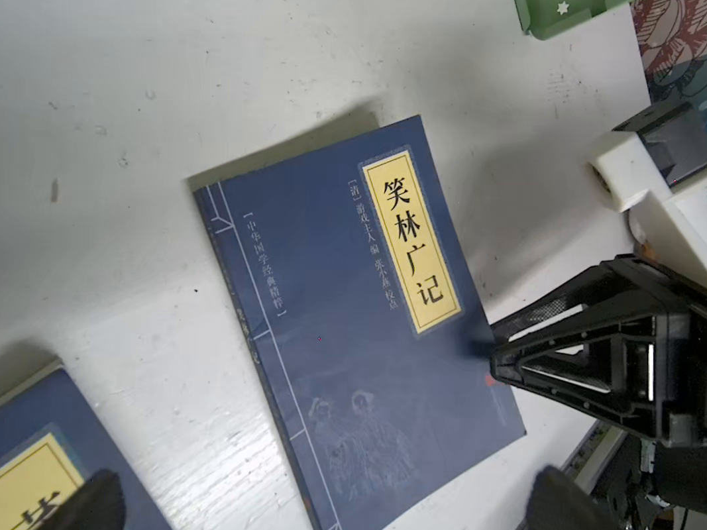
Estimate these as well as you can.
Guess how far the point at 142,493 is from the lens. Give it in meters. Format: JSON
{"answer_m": 0.16}
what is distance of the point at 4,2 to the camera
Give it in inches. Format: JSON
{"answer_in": 6}
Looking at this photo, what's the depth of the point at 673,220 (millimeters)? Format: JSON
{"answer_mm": 212}
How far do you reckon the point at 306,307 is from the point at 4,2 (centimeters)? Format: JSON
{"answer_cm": 17}
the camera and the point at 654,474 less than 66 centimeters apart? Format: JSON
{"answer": true}
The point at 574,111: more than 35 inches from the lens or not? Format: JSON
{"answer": false}
